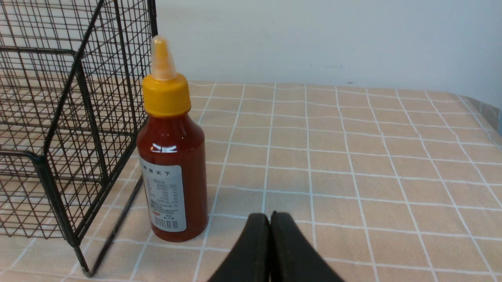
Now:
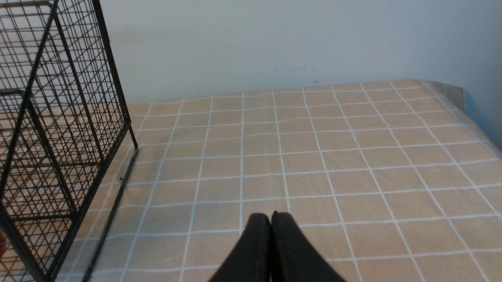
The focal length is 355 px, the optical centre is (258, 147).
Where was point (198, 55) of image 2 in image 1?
[236, 41]
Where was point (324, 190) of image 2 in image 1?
[348, 191]
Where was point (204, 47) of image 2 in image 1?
[244, 34]
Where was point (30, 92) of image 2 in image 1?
[82, 55]
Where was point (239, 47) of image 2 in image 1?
[278, 38]
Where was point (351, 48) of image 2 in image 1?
[392, 53]
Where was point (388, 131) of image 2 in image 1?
[419, 141]
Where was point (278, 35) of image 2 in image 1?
[319, 30]
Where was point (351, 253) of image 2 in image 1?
[371, 258]
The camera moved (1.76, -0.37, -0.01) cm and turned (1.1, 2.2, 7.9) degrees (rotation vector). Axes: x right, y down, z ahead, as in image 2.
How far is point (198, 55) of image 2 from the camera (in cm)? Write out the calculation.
Same point in image 1: (236, 41)
Lens distortion: small
Corrected for the turn = (236, 41) rotated by (-1.1, -2.2, -7.9) degrees = (209, 53)
Shift in x = 209 - 198 = 11 px
Pixels from centre = 209 - 258 = -49 px
Depth = (focal length · move right - pixels from centre · move ahead) / shift = (355 · 1.76 - (-49) · (-0.01)) / 11 = (624.8 - 0.49) / 11 = 624.31 / 11 = 56.8 cm
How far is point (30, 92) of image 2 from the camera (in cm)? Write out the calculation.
Same point in image 1: (82, 55)
Lens distortion: small
Corrected for the turn = (82, 55) rotated by (-1.1, -2.2, -7.9) degrees = (55, 87)
Shift in x = 55 - 30 = 25 px
Pixels from centre = 55 - 258 = -203 px
Depth = (focal length · move right - pixels from centre · move ahead) / shift = (355 · 1.76 - (-203) · (-0.01)) / 25 = (624.8 - 2.03) / 25 = 622.77 / 25 = 24.9 cm
